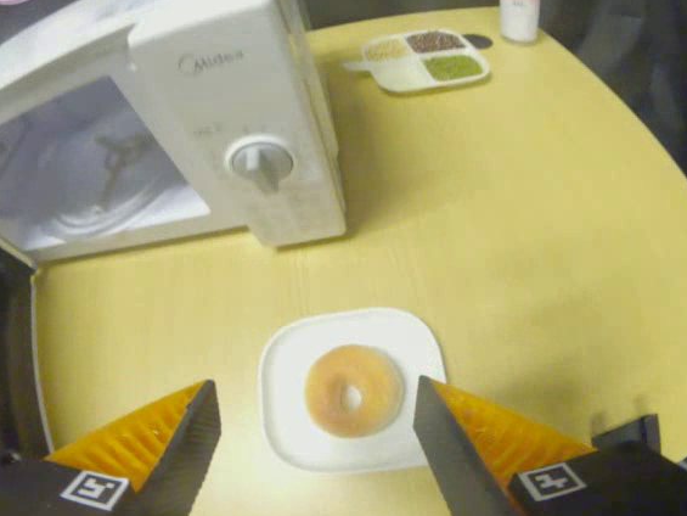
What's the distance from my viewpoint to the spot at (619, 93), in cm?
63.1 centimeters
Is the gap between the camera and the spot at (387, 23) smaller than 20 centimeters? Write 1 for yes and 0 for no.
0
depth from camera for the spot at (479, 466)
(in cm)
8.8 centimeters
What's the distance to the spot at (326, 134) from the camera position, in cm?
27.9 centimeters
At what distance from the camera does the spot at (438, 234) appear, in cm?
33.8 centimeters
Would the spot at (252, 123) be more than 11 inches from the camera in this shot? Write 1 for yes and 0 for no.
0
